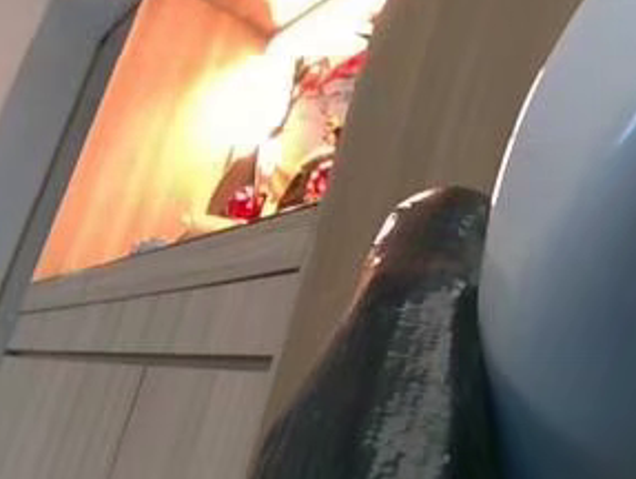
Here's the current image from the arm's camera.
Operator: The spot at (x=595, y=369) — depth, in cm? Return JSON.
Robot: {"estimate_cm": 6.0}
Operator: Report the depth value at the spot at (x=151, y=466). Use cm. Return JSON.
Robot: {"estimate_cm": 101.8}
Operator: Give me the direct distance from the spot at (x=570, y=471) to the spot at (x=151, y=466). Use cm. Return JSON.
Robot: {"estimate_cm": 100.2}
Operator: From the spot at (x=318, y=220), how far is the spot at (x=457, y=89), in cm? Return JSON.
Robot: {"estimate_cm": 20.5}
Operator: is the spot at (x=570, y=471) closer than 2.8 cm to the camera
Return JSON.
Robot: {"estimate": false}
